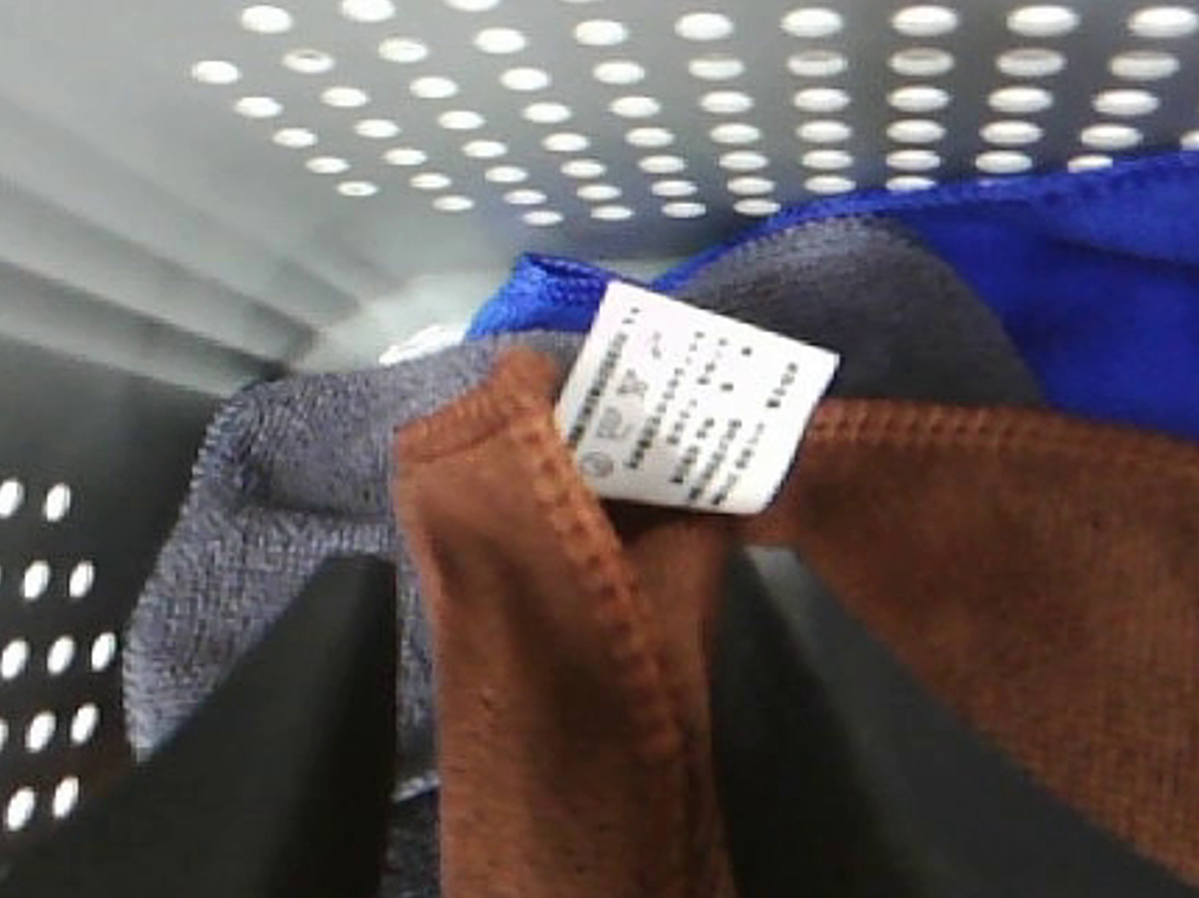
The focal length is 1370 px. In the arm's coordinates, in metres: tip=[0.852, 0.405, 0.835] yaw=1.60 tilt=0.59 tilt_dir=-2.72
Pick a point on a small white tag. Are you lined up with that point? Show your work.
Small white tag: at (695, 400)
Spot straight below the gripper: (549, 652)
Gap right in the image ≈ 0.010 m
Gap up in the image ≈ 0.025 m
Image right, in the arm's axes = (cos(yaw), sin(yaw)) = (cos(1.60), sin(1.60)) = (-0.029, 1.000)
Image up, in the arm's axes = (-sin(yaw), cos(yaw)) = (-1.000, -0.029)
Move = gap right * image right + gap up * image up = 0.010 * (-0.029, 1.000) + 0.025 * (-1.000, -0.029) = (-0.025, 0.009) m
New position = tip + move = (0.852, 0.405) + (-0.025, 0.009) = (0.827, 0.414) m
Length of the move = sqrt((-0.025)^2 + 0.009^2) = 0.027 m
Lined up (within 0.02 m)? 0.027 >= 0.02, so no
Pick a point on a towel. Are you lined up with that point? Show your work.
Towel: at (1005, 656)
Spot straight below the gripper: (549, 652)
Gap right in the image ≈ 0.041 m
Gap up in the image ≈ -0.001 m
Image right, in the arm's axes = (cos(yaw), sin(yaw)) = (cos(1.60), sin(1.60)) = (-0.029, 1.000)
Image up, in the arm's axes = (-sin(yaw), cos(yaw)) = (-1.000, -0.029)
Move = gap right * image right + gap up * image up = 0.041 * (-0.029, 1.000) + (-0.001) * (-1.000, -0.029) = (0.000, 0.041) m
New position = tip + move = (0.852, 0.405) + (0.000, 0.041) = (0.852, 0.446) m
Length of the move = sqrt(0.000^2 + 0.041^2) = 0.041 m
Lined up (within 0.02 m)? 0.041 >= 0.02, so no
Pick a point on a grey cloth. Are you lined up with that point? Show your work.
Grey cloth: at (266, 520)
Spot straight below the gripper: (549, 652)
Gap right in the image ≈ -0.049 m
Gap up in the image ≈ 0.011 m
Image right, in the arm's axes = (cos(yaw), sin(yaw)) = (cos(1.60), sin(1.60)) = (-0.029, 1.000)
Image up, in the arm's axes = (-sin(yaw), cos(yaw)) = (-1.000, -0.029)
Move = gap right * image right + gap up * image up = -0.049 * (-0.029, 1.000) + 0.011 * (-1.000, -0.029) = (-0.010, -0.049) m
New position = tip + move = (0.852, 0.405) + (-0.010, -0.049) = (0.842, 0.356) m
Length of the move = sqrt((-0.010)^2 + (-0.049)^2) = 0.050 m
Lined up (within 0.02 m)? 0.050 >= 0.02, so no
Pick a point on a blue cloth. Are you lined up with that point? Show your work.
Blue cloth: at (1169, 280)
Spot straight below the gripper: (549, 652)
Gap right in the image ≈ 0.064 m
Gap up in the image ≈ 0.042 m
Image right, in the arm's axes = (cos(yaw), sin(yaw)) = (cos(1.60), sin(1.60)) = (-0.029, 1.000)
Image up, in the arm's axes = (-sin(yaw), cos(yaw)) = (-1.000, -0.029)
Move = gap right * image right + gap up * image up = 0.064 * (-0.029, 1.000) + 0.042 * (-1.000, -0.029) = (-0.044, 0.063) m
New position = tip + move = (0.852, 0.405) + (-0.044, 0.063) = (0.808, 0.468) m
Length of the move = sqrt((-0.044)^2 + 0.063^2) = 0.077 m
Lined up (within 0.02 m)? 0.077 >= 0.02, so no
